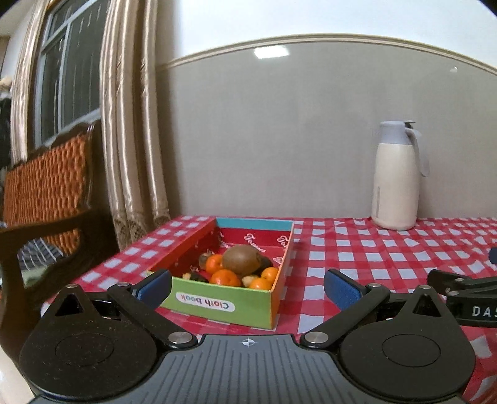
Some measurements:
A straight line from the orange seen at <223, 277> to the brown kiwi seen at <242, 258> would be 3.7cm long.
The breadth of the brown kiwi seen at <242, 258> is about 5.1cm.
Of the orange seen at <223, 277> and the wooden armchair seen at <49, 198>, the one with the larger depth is the wooden armchair.
